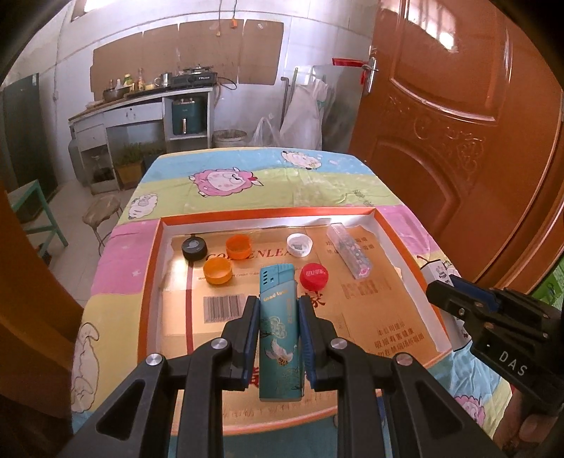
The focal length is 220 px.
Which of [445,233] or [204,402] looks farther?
[445,233]

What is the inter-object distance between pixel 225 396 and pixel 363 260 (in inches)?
7.83

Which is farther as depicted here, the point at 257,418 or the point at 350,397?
the point at 257,418

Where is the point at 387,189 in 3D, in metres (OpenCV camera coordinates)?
(0.246, -0.130, 0.441)

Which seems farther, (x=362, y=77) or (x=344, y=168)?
(x=362, y=77)

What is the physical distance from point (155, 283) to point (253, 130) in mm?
1899

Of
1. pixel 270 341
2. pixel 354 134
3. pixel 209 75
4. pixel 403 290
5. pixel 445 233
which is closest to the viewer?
pixel 270 341

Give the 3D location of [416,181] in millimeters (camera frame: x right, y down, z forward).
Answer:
(463, -220, 606)

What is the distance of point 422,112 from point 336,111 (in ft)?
3.127

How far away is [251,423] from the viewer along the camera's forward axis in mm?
126

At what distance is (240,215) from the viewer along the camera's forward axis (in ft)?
0.849

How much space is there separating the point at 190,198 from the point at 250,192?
9.9 centimetres

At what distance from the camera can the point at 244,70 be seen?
1.375 m

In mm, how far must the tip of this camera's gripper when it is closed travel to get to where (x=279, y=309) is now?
14

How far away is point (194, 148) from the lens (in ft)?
4.747

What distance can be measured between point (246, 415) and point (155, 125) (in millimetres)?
1921

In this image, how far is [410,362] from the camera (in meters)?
0.062

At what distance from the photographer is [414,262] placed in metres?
0.232

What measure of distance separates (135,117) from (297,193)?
1471mm

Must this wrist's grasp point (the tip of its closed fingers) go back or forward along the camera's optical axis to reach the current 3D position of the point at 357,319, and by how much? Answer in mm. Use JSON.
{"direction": "forward", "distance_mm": 72}

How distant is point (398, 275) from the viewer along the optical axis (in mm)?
251

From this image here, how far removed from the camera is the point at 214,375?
62mm

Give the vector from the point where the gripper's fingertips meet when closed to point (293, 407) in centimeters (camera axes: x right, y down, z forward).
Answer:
(1.1, 9.5, 0.9)

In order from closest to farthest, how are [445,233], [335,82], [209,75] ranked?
[445,233] < [209,75] < [335,82]

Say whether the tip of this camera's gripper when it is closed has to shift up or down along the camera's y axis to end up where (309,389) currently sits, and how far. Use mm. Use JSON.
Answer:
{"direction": "down", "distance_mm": 85}

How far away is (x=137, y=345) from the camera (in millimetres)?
128

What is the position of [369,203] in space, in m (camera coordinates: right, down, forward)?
(0.169, -0.081, 0.378)
